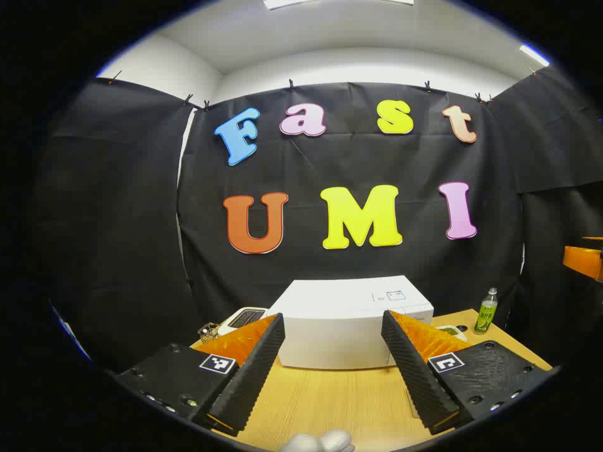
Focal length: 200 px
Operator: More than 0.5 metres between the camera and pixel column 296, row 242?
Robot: yes
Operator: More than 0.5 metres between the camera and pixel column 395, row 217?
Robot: yes
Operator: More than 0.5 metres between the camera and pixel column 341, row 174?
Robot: yes
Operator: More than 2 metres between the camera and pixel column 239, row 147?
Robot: no
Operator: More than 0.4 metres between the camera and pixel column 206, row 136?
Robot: yes
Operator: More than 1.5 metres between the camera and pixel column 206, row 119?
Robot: no
